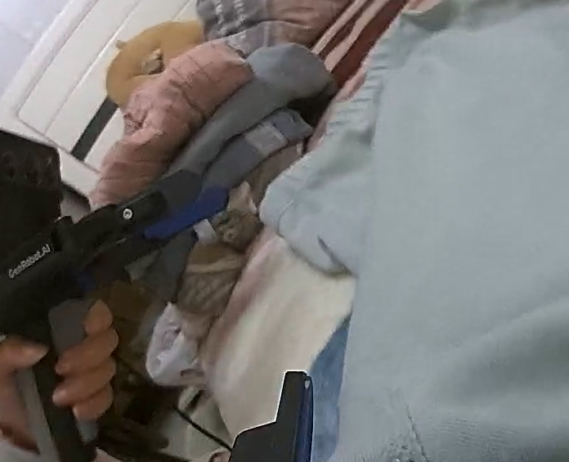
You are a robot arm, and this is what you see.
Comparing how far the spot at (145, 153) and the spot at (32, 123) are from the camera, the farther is the spot at (32, 123).
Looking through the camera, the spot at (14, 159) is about 280mm away.
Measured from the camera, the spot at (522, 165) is 160mm away.
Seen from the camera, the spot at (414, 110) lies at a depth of 245mm.
